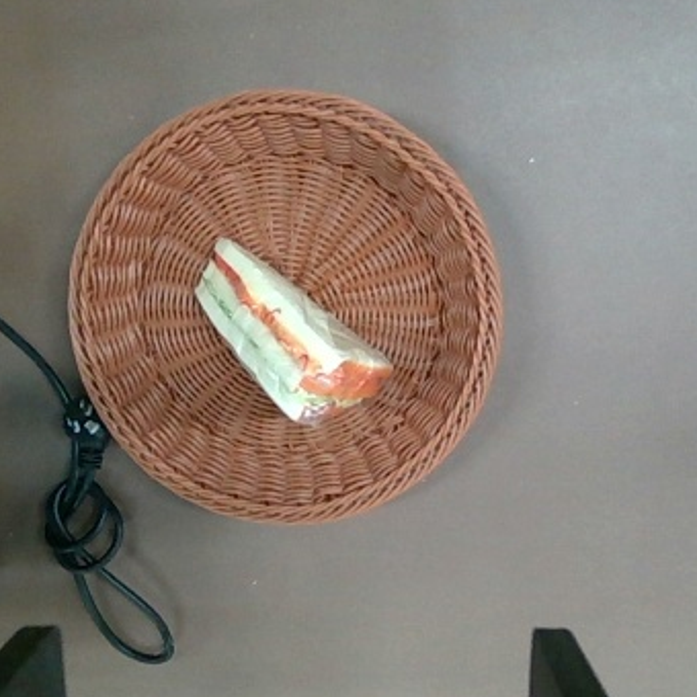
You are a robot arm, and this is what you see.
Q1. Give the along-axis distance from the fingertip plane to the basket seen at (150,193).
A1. 16 in

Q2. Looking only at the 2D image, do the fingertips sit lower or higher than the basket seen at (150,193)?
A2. lower

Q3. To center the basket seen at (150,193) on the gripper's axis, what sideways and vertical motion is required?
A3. 5 in left, 5 in up

